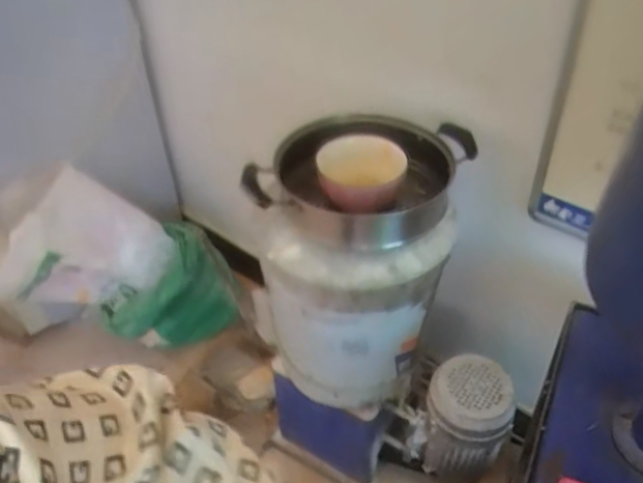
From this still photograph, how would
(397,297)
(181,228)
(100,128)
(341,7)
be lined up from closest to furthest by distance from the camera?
1. (397,297)
2. (341,7)
3. (100,128)
4. (181,228)

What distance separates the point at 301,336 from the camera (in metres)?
1.134

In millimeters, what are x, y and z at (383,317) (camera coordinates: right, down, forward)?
(108, 132, 1025)

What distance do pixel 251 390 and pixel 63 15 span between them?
1.059 meters

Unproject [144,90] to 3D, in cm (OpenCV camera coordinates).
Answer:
(-35.5, -30.3, 121.7)

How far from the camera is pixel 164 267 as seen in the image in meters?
1.877

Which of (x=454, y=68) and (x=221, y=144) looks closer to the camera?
(x=454, y=68)

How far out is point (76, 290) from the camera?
6.076 ft

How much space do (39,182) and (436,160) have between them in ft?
3.307

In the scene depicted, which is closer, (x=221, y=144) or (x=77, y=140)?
(x=77, y=140)

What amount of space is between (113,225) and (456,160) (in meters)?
1.039

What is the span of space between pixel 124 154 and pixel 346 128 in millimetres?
652

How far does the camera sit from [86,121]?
1.356 meters

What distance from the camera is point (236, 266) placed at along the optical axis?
2057 mm

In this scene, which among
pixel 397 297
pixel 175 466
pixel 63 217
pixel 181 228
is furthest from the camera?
pixel 181 228

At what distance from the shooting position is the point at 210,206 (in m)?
1.771

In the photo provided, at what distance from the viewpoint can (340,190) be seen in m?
0.997

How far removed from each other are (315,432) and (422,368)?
0.368 metres

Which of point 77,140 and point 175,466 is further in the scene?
point 77,140

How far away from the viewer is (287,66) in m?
1.320

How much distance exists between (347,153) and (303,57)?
37.0cm

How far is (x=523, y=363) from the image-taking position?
131.3cm

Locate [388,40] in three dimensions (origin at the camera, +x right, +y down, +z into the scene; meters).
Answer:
(0.146, -0.435, 1.283)
